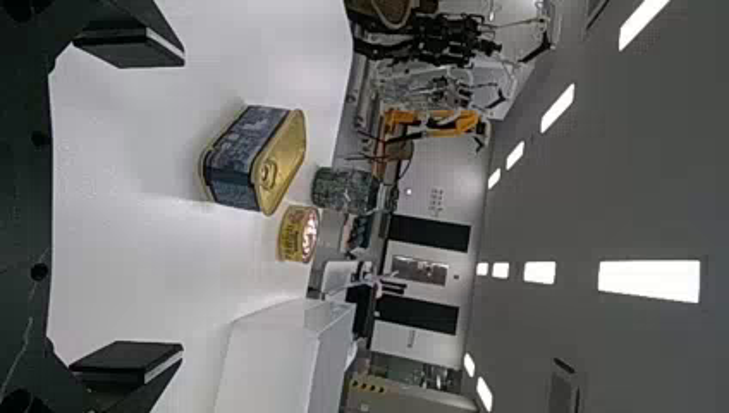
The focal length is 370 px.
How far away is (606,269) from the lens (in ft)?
10.838

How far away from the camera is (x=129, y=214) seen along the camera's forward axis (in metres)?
0.216

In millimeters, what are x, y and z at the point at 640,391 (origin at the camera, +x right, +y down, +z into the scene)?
(1991, 1349, 2664)

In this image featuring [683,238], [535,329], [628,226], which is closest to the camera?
[683,238]

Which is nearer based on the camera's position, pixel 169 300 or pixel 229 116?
pixel 169 300

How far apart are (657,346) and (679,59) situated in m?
2.175

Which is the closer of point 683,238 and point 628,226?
point 683,238

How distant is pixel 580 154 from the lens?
14.197ft

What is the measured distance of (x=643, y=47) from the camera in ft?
11.077

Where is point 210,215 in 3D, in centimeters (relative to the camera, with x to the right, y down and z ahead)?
(-12.5, 0.9, 30.2)

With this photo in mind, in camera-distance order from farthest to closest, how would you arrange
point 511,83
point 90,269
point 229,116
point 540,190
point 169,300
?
1. point 540,190
2. point 511,83
3. point 229,116
4. point 169,300
5. point 90,269

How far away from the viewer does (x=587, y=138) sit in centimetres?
422.7

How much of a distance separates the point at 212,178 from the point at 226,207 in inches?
2.06

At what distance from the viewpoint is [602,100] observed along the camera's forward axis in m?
4.001

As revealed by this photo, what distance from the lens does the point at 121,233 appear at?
0.211 meters

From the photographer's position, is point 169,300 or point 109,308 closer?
point 109,308

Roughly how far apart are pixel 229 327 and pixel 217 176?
0.172 meters

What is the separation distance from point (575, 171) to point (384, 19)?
11.971ft

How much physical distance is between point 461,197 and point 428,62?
553.1cm

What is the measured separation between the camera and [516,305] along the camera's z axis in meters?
5.608

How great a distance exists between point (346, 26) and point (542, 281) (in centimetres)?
498.6

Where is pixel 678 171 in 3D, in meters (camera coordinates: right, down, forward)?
(2.275, -0.247, 2.676)

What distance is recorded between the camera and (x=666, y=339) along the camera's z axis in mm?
2504
